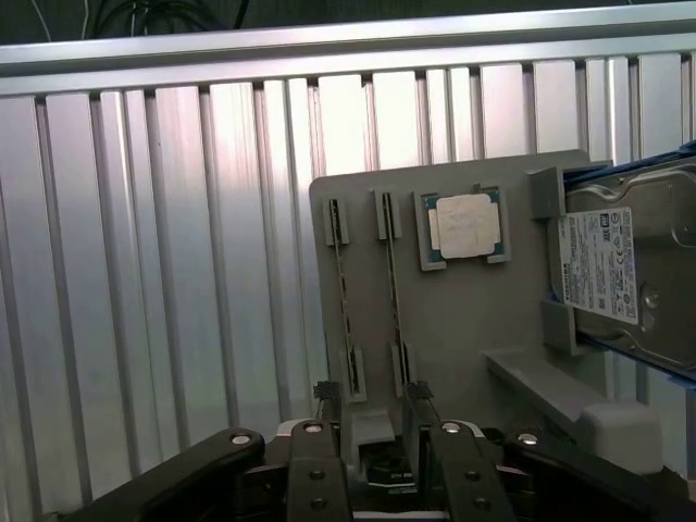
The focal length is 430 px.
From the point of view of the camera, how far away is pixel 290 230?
0.32m

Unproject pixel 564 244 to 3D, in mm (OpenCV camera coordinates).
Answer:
(146, -15, 284)

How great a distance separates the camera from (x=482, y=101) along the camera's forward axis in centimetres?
31.7

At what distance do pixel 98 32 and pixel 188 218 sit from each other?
1157 mm

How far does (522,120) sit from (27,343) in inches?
16.10

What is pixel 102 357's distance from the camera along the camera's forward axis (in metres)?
0.32

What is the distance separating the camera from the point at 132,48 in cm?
30.8

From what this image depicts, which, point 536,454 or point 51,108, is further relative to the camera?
point 51,108

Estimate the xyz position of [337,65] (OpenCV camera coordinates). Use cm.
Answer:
(-0.7, -14.8, 31.3)

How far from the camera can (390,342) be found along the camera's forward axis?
313 mm

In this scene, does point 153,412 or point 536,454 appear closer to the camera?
point 536,454

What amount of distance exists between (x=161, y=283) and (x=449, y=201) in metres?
0.22

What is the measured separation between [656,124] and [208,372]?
388 millimetres

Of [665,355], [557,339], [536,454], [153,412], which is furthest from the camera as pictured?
[153,412]

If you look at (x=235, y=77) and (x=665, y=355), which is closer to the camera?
(x=665, y=355)

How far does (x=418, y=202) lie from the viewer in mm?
301

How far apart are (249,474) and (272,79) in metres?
0.29

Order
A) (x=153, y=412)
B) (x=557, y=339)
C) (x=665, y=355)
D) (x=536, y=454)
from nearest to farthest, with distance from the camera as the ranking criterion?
(x=536, y=454) → (x=665, y=355) → (x=557, y=339) → (x=153, y=412)

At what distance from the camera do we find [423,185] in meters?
0.31

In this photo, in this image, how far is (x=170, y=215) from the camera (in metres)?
0.32

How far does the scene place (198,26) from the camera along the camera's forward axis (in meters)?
1.13

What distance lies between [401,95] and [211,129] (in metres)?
0.14

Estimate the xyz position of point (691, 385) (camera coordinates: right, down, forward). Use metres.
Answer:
(0.160, 0.055, 0.196)
